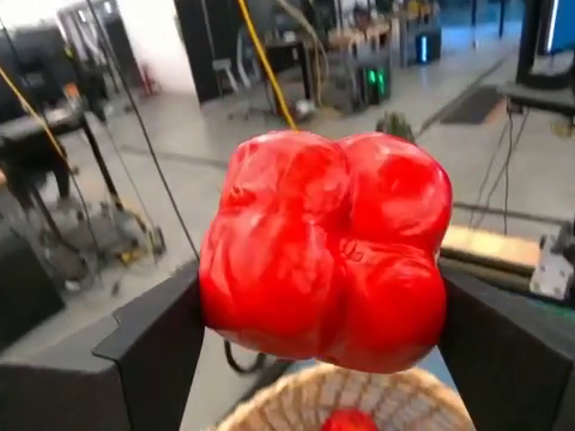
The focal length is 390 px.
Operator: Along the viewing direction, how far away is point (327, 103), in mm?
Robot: 4994 mm.
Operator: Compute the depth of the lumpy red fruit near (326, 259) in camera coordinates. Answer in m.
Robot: 0.085 m.
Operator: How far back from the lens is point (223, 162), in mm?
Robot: 3984 mm.
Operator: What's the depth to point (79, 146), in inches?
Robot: 167.1 in.
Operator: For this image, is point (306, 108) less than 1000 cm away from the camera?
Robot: Yes.
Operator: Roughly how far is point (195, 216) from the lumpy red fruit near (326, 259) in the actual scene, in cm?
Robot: 307.4 cm.
